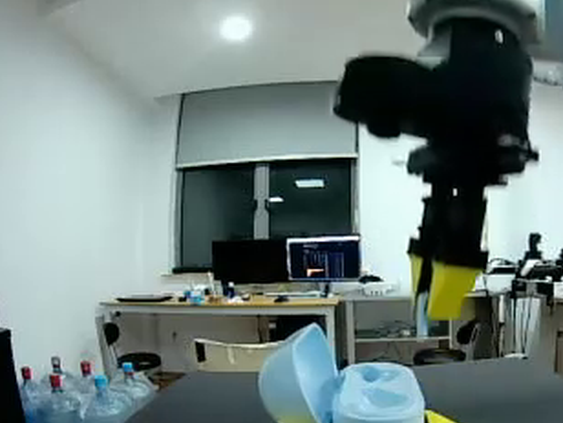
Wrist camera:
<question>depth check: the spot at (198, 105) vs the spot at (357, 48), which is farther</question>
<answer>spot at (198, 105)</answer>
<question>Work out how far the spot at (540, 99) is from the camera's viewpoint. I need it in centimeters. A rough figure will do. Just the number.</question>
<answer>263</answer>
<question>For this image, determine the depth of the spot at (507, 88). I need it in centimeters. A rough figure will do. Just the number.</question>
<answer>19</answer>
<question>Estimate the camera's range to the spot at (472, 61). I need it in centimeters. A rough figure will do. Just the number.</question>
<answer>19</answer>
<question>Please report the distance between the lens and the spot at (401, 347). I need it in centimeters. A rough figure will do. Just the number.</question>
<answer>247</answer>
<question>How far away does the spot at (552, 332) sit from the point where this was shot? I need it in centimeters. A rough figure will do. Just the number.</question>
<answer>167</answer>
<question>Give an estimate of the distance between the spot at (472, 61) and the spot at (198, 105). I need it in centimeters. A rough figure will do. Just the number.</question>
<answer>345</answer>
